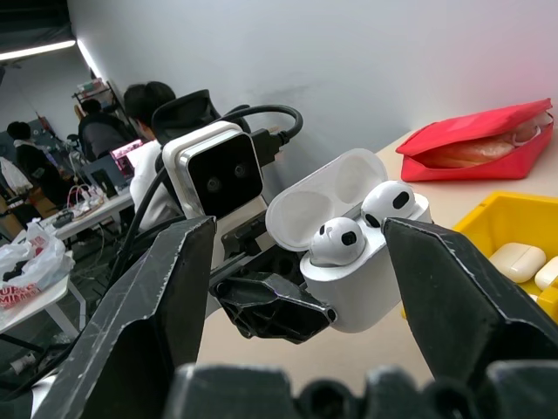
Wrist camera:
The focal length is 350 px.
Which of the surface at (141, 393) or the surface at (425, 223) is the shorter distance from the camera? The surface at (141, 393)
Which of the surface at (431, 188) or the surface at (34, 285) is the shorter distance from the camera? The surface at (431, 188)
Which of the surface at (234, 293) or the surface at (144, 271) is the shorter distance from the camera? The surface at (144, 271)
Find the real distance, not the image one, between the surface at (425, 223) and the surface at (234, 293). 3.2 inches
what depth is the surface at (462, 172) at 21.4 inches
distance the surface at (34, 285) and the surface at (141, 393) 62.1 inches
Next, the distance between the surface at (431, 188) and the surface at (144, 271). 23.2 inches
